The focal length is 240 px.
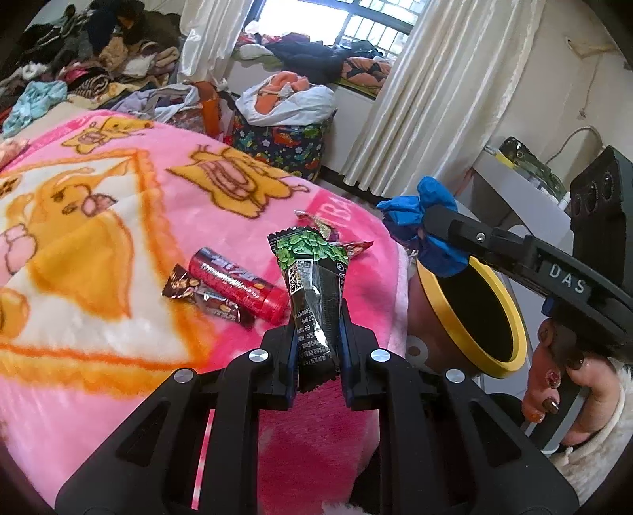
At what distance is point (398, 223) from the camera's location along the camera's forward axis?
0.475 feet

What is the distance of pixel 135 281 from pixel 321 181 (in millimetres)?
1484

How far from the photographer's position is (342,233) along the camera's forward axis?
348 millimetres

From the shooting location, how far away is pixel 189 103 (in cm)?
100.8

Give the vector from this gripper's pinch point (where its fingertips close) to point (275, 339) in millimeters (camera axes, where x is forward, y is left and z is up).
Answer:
(-43, 15, 2)

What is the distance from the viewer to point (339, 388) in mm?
173

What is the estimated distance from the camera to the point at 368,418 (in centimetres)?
16.4

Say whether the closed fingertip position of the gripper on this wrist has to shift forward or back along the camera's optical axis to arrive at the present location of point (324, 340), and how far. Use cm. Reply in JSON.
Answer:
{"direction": "back", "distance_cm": 4.4}

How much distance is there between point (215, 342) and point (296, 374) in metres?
0.117

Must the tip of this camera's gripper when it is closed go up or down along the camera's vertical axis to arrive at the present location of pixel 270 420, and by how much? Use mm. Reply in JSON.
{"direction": "down", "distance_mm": 83}

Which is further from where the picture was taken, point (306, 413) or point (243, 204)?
point (243, 204)

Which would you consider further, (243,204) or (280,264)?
(243,204)

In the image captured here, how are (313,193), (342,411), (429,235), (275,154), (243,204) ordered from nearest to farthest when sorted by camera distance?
1. (429,235)
2. (342,411)
3. (243,204)
4. (313,193)
5. (275,154)

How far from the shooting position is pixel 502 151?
3.478 feet

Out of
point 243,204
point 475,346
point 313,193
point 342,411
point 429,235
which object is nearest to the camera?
point 429,235

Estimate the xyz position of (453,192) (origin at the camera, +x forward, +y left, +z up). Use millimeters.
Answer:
(1303, -847, 366)

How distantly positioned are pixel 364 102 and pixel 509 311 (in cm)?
132.6

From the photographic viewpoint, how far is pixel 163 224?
0.742ft

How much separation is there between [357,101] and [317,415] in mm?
1498

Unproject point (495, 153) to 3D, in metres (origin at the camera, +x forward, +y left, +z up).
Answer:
(1.021, -1.019, 0.559)

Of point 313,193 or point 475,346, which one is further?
point 313,193

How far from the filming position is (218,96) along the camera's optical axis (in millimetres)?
1270

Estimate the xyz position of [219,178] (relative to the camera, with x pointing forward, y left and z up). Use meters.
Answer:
(0.314, 0.136, 0.104)

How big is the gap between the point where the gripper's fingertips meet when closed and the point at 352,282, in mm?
156

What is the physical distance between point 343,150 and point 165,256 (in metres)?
1.420

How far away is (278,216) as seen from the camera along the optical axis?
325mm

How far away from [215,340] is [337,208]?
0.283 m
